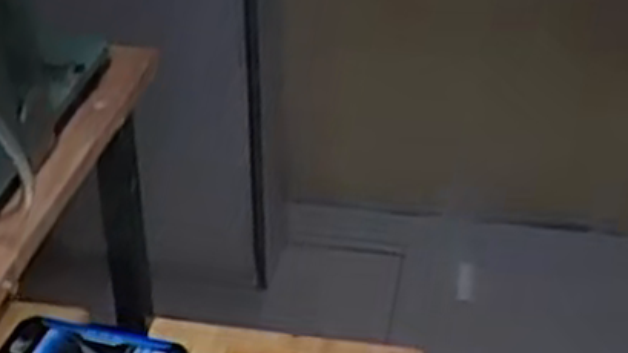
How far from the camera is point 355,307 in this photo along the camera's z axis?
212.1cm

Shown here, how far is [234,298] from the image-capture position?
2101 millimetres

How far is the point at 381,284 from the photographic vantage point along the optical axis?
2091 millimetres

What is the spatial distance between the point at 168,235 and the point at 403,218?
16.22 inches

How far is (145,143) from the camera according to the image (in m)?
1.96

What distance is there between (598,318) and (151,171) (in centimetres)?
80.6

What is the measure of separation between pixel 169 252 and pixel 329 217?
29.0 cm

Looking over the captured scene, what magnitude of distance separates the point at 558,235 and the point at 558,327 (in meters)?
0.19

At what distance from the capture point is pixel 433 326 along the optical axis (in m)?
2.13

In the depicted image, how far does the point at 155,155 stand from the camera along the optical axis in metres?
1.98

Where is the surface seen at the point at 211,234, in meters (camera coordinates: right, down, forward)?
(-0.180, 0.101, 2.034)

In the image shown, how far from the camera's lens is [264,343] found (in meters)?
1.07

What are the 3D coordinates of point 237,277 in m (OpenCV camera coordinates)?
(-0.139, 0.181, 2.101)

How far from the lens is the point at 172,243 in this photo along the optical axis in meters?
2.06

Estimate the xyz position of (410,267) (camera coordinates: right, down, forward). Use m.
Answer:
(0.169, 0.161, 2.071)

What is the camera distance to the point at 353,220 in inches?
81.41
